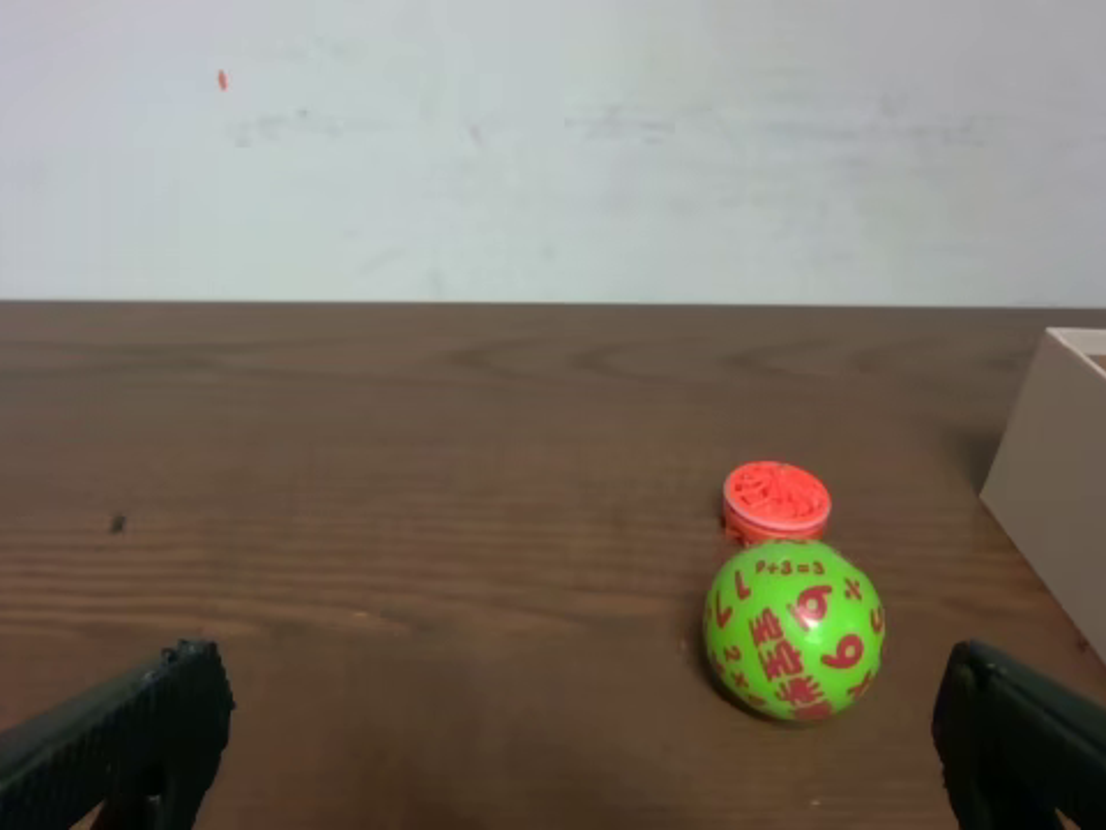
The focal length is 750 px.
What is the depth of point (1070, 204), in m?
0.591
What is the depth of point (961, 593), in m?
0.349
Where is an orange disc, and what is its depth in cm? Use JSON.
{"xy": [777, 496], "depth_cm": 36.7}
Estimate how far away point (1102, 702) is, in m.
0.299
